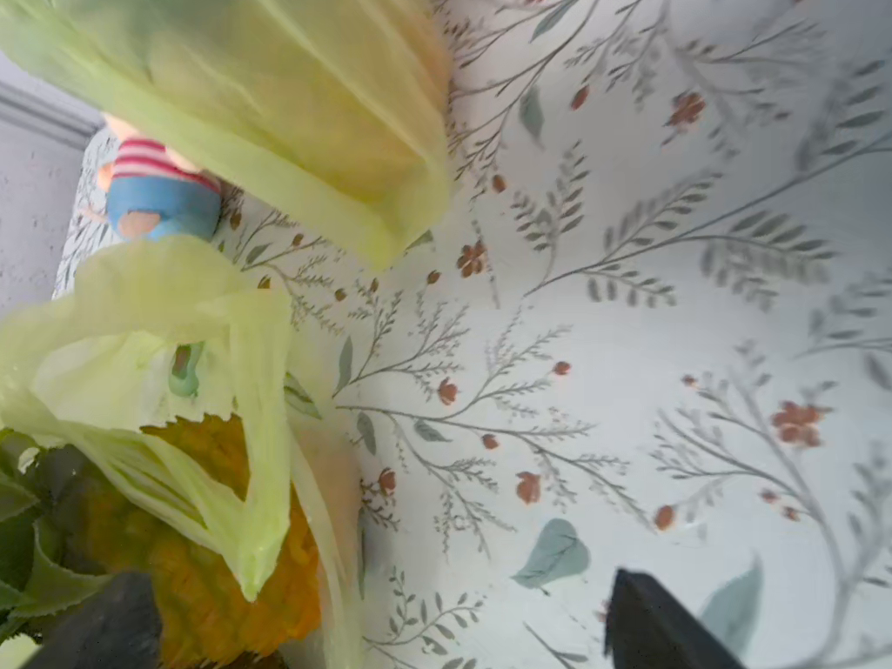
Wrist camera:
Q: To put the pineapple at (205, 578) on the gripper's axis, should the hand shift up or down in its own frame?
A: down
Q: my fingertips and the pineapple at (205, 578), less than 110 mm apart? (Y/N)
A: N
